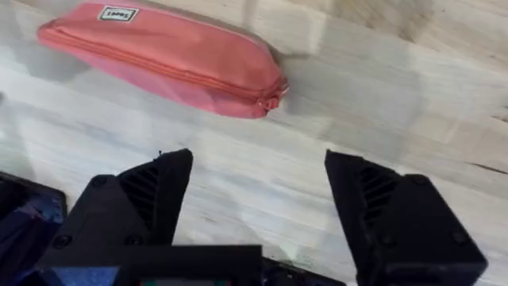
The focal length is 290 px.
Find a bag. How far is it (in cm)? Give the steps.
Position in the image: (159, 59)
Endpoints: (59, 16), (287, 89)
Size in pixels = √((287 - 59)² + (89 - 16)²) = 239 px
Actual size ≈ 23.9 cm
Depth = focal length × actual size / size in pixels = 290 × 23.9 / 239 = 29.0 cm
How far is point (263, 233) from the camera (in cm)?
46.2
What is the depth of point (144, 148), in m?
0.416
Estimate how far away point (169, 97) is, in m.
0.293
